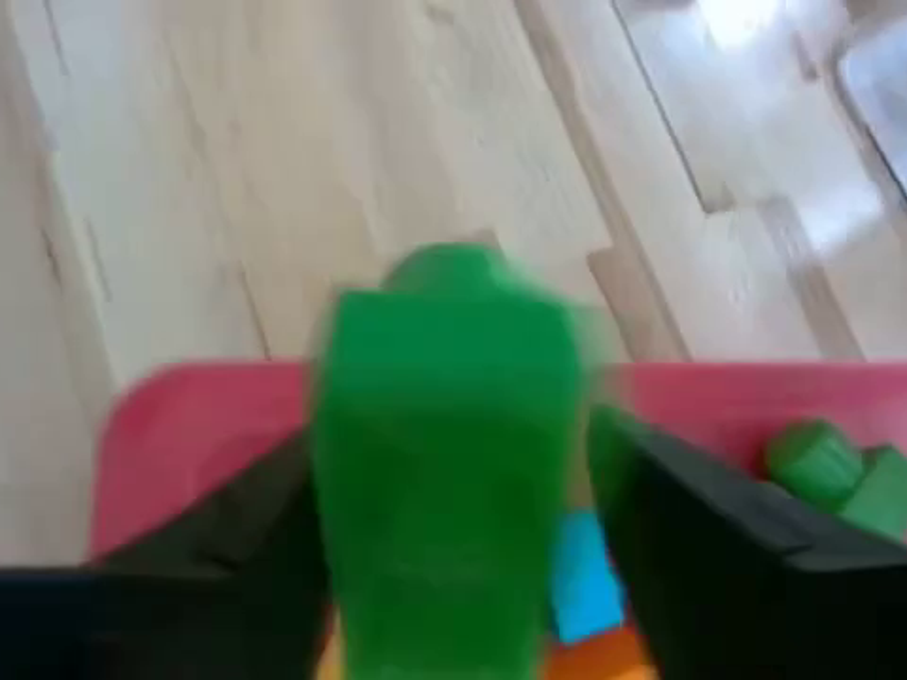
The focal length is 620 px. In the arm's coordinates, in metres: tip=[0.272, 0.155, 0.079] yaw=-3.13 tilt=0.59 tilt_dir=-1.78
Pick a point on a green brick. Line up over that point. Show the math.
Green brick: pixel (443, 454)
Going straight down, the gripper lands at: (478, 438)
Gap right in the image ~ -0.012 m
Gap up in the image ~ -0.004 m
Image right, in the arm's axes = (cos(yaw), sin(yaw)) = (cos(-3.13), sin(-3.13)) = (-1.000, -0.012)
Image up, in the arm's axes = (-sin(yaw), cos(yaw)) = (0.012, -1.000)
Move = gap right * image right + gap up * image up = -0.012 * (-1.000, -0.012) + (-0.004) * (0.012, -1.000) = (0.012, 0.004) m
Goal = tip + move = (0.272, 0.155) + (0.012, 0.004) = (0.284, 0.159) m
Distance to move = sqrt(0.012**2 + 0.004**2) = 0.013 m
Already lined up (within 0.02 m)? 0.013 < 0.02, so yes
